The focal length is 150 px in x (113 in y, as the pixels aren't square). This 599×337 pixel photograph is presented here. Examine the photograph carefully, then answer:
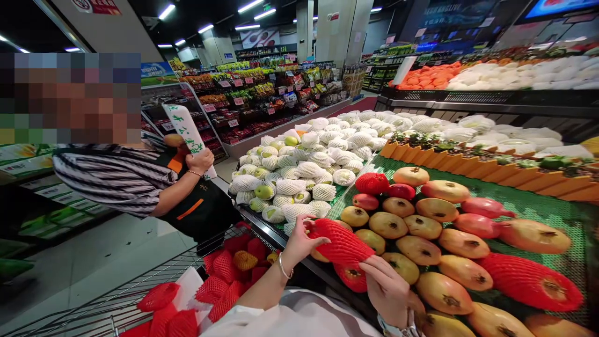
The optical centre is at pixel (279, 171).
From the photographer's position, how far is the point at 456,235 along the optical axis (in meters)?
0.391

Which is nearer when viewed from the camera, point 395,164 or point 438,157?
point 438,157

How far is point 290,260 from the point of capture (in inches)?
12.00

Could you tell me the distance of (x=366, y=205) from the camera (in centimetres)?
49.5

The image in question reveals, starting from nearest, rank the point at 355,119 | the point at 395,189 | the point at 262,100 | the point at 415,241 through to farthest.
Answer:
the point at 415,241 < the point at 395,189 < the point at 355,119 < the point at 262,100

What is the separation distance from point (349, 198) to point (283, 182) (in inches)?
11.03

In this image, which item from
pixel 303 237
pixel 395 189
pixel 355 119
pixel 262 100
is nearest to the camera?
pixel 303 237

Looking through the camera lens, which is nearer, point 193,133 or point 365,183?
point 365,183

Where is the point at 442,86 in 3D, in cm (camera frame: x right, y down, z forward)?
(195.7, -135.2, 177.0)

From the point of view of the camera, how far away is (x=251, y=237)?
861 millimetres

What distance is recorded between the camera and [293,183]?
59.8 centimetres

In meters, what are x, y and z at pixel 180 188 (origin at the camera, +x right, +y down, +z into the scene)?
(-0.391, 0.092, 0.582)

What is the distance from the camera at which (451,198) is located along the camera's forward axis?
1.485ft

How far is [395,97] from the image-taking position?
2.154m

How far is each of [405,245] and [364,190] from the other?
224 millimetres

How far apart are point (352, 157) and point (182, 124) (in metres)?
0.730

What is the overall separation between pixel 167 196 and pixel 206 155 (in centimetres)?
25.5

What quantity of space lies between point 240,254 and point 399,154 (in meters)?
0.978

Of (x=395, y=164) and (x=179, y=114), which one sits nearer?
(x=179, y=114)

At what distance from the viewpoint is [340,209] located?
1.828 feet

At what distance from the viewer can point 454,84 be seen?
65.62 inches

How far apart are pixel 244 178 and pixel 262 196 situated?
0.416 ft

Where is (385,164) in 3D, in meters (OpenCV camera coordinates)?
(0.479, -0.036, 0.667)
